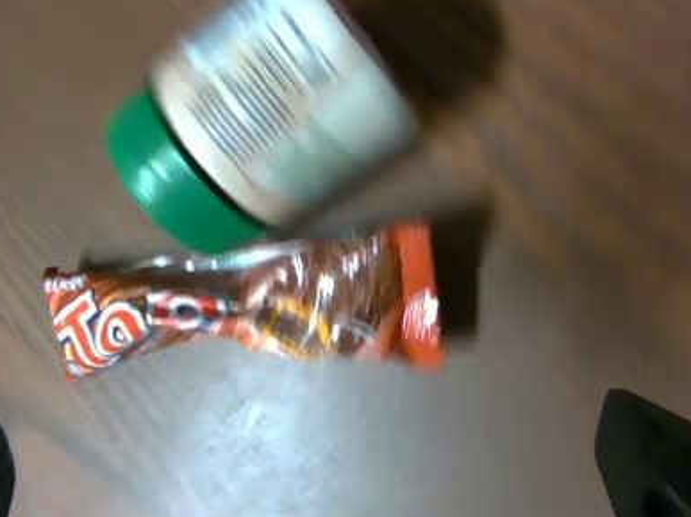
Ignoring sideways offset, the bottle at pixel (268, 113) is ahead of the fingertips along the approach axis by 3.5 inches.
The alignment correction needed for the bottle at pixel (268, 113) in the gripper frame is 0.2 inches left and 1.5 inches up.
